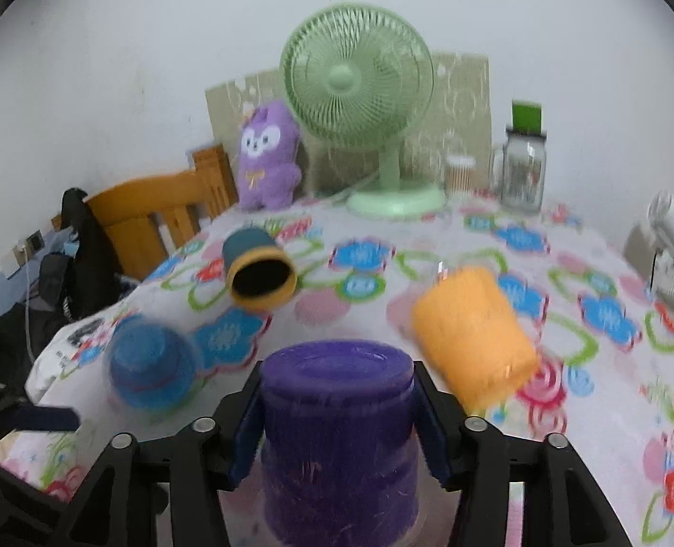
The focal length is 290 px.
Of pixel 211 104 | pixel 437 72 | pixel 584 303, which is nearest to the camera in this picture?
pixel 584 303

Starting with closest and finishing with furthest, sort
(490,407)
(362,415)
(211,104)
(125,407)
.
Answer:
1. (362,415)
2. (490,407)
3. (125,407)
4. (211,104)

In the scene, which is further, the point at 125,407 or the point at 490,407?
the point at 125,407

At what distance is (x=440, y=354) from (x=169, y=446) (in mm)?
147

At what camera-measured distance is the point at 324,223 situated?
44.7 centimetres

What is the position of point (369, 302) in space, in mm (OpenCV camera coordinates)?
(30, 26, 267)

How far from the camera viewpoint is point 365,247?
0.361 meters

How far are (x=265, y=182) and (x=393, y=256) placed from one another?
308 millimetres

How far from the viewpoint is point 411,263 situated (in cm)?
31.6

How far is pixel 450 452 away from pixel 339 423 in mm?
32

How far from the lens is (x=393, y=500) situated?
0.241 ft

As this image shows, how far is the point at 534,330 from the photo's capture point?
20.2cm

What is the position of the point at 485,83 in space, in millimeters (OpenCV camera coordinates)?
(284, -375, 424)

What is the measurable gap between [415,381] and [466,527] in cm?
6.1

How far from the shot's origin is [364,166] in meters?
0.572

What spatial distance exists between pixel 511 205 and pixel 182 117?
0.737 m

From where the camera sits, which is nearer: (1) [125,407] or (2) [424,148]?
(1) [125,407]

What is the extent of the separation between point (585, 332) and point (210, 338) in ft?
1.128

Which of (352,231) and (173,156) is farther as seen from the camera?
(173,156)

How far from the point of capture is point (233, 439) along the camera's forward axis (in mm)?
66

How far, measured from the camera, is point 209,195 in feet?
2.020

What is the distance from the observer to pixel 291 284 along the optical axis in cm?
28.4

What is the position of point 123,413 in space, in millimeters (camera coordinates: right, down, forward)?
(-181, 114, 175)
